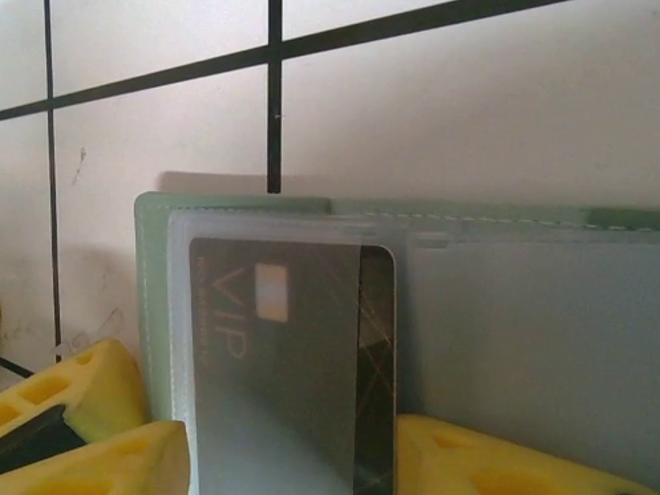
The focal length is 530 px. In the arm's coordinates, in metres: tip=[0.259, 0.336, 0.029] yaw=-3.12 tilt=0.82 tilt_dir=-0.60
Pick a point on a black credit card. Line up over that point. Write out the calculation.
Black credit card: pixel (292, 319)
Going straight down, the gripper lands at: (335, 422)
Error right in the image ≈ -0.010 m
Error up in the image ≈ 0.020 m
Image right, in the arm's axes = (cos(yaw), sin(yaw)) = (cos(-3.12), sin(-3.12)) = (-1.000, -0.022)
Image up, in the arm's axes = (-sin(yaw), cos(yaw)) = (0.022, -1.000)
Move = error right × image right + error up × image up = -0.010 × (-1.000, -0.022) + 0.020 × (0.022, -1.000) = (0.010, -0.020) m
Target = tip + move = (0.259, 0.336) + (0.010, -0.020) = (0.269, 0.316) m
Distance to move = √(0.010² + (-0.020)²) = 0.022 m
Already lined up (within 0.02 m)? 0.022 ≥ 0.02, so no
